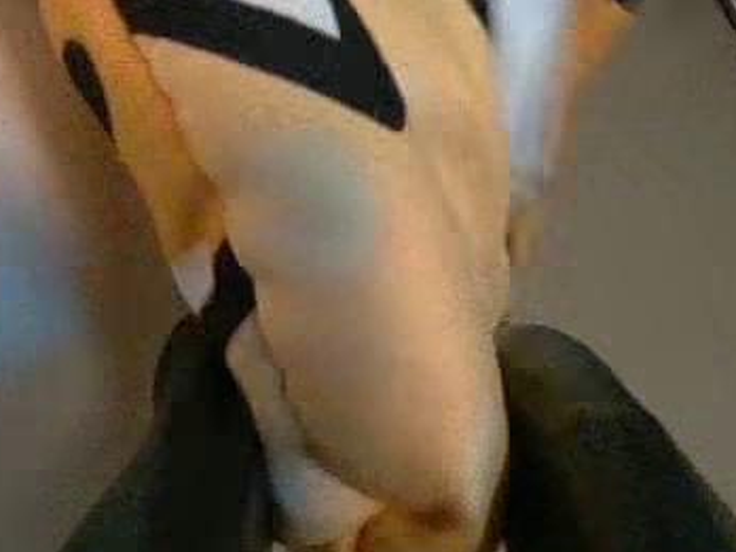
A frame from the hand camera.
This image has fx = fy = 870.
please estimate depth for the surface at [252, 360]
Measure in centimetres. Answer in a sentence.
By my estimate, the surface at [252, 360] is 7.4 centimeters from the camera.

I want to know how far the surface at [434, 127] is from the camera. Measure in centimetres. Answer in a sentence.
The estimated depth of the surface at [434, 127] from the camera is 8.1 centimeters.

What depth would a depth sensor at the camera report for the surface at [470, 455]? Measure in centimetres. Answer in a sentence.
The estimated depth of the surface at [470, 455] from the camera is 7.1 centimeters.

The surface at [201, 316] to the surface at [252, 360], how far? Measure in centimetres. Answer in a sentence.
Taking depth into account, the surface at [201, 316] and the surface at [252, 360] are 1.1 centimeters apart.

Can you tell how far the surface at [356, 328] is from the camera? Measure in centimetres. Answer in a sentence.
Relative to the camera, the surface at [356, 328] sits at a depth of 6.8 centimeters.

